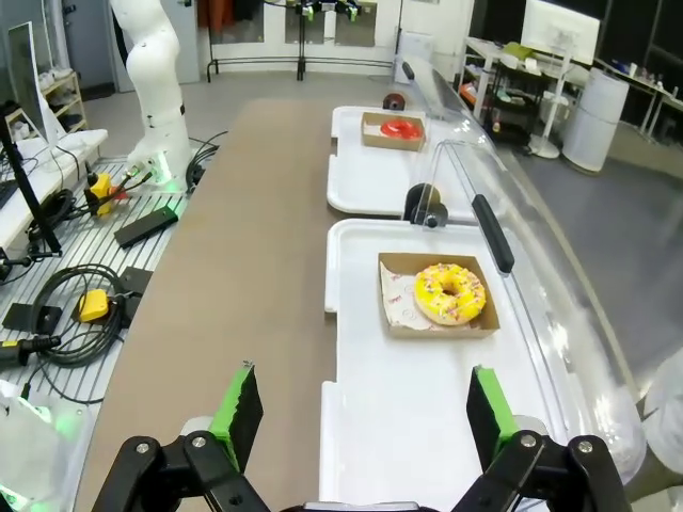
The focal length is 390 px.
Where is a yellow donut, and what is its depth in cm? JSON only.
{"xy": [449, 292], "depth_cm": 50.1}
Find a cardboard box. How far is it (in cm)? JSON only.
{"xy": [403, 264], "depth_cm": 52.8}
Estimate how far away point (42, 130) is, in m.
0.768
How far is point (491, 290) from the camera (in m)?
0.517
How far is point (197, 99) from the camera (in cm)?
325.3
